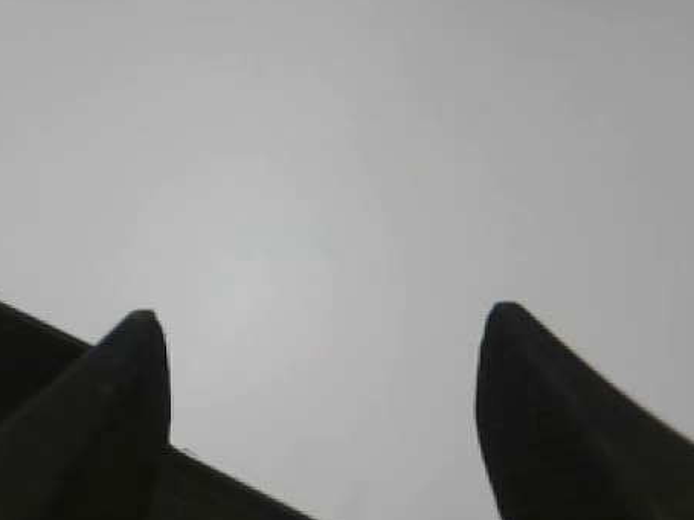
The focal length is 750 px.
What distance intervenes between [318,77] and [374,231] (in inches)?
4.18

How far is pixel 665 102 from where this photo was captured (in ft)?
1.405

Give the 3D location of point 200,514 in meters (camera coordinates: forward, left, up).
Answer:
(1.052, 0.200, -0.346)

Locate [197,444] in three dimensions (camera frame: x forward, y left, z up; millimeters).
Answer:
(334, 65, -80)

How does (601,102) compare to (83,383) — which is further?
(601,102)

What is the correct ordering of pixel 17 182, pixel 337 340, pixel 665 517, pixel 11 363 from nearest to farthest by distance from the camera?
pixel 665 517 → pixel 337 340 → pixel 17 182 → pixel 11 363

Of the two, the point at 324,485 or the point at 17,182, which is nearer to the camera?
the point at 324,485

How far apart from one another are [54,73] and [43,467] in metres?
0.391

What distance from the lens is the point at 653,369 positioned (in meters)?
0.356

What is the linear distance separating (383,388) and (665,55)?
0.882ft

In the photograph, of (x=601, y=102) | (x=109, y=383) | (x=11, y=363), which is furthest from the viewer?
(x=11, y=363)

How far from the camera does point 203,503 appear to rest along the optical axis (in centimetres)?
105.8

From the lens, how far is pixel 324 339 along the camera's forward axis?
1.168ft

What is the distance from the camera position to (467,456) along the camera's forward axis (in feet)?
1.099

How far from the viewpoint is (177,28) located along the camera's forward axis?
44.0cm

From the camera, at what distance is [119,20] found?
441 millimetres

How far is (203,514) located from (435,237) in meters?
0.797

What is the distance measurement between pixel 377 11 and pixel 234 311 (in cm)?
21.3

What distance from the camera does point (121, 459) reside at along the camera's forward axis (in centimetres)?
9.7

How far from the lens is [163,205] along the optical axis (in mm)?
385

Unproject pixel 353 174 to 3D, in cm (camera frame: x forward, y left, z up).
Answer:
(39.8, -0.3, 4.6)

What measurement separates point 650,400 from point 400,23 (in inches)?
9.94

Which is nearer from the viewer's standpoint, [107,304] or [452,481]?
[452,481]
